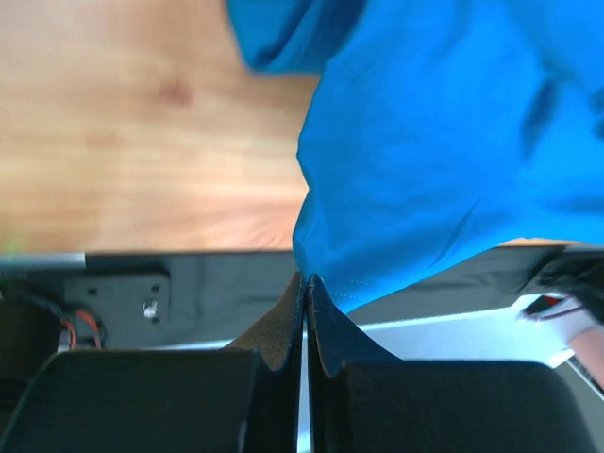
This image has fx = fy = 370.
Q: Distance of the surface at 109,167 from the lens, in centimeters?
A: It's roughly 20.3 centimeters from the lens.
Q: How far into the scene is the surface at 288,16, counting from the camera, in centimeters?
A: The surface at 288,16 sits about 17.0 centimeters away.
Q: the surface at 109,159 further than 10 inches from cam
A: no
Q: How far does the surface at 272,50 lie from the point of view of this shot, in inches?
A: Depth: 7.0 inches.
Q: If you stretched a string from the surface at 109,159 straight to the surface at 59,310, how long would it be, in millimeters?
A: It comes to 123 millimeters.
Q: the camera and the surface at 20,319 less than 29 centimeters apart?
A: yes
